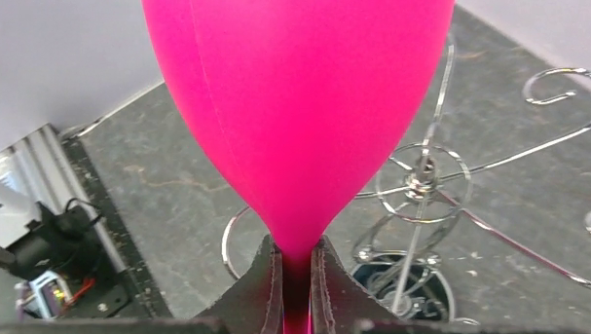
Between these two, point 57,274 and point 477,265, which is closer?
point 477,265

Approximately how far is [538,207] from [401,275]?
21.6 cm

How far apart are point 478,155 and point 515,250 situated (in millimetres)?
152

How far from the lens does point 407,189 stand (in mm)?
600

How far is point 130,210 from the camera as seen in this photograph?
2.181 ft

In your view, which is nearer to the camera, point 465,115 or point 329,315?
point 329,315

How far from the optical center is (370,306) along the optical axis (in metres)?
0.082

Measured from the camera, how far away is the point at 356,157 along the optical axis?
0.100 metres

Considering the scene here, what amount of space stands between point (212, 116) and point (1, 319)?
685 millimetres

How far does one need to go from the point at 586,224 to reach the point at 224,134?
1.980 ft

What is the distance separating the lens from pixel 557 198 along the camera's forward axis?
0.565 meters

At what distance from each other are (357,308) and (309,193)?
0.108 ft

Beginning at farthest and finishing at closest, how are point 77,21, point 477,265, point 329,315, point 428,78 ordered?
point 77,21 > point 477,265 > point 428,78 > point 329,315

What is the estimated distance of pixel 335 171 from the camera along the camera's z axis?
0.330ft

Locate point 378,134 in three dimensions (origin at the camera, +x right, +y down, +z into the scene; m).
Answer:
(0.019, -0.007, 0.098)

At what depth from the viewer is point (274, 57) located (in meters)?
0.084

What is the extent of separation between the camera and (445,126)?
655 mm

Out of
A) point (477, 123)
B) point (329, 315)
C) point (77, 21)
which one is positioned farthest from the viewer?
point (77, 21)

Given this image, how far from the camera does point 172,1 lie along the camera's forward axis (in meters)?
0.086

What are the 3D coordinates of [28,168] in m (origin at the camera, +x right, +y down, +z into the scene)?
(-0.466, 0.004, 0.741)

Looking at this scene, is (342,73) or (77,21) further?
(77,21)

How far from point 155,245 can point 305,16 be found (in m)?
0.601

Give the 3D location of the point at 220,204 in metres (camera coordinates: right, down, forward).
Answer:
(-0.114, 0.059, 0.643)
